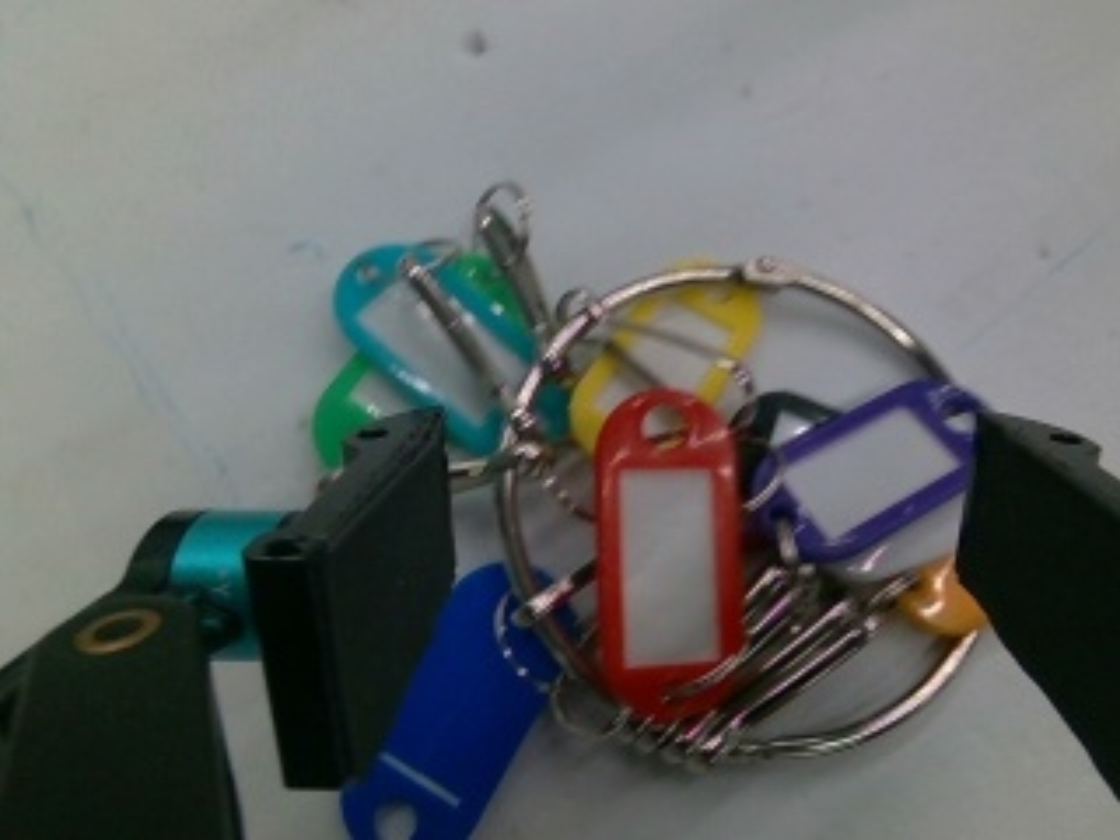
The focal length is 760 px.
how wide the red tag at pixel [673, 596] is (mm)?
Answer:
21
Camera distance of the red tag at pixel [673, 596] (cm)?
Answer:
11.3
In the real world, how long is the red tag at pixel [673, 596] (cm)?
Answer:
4.9
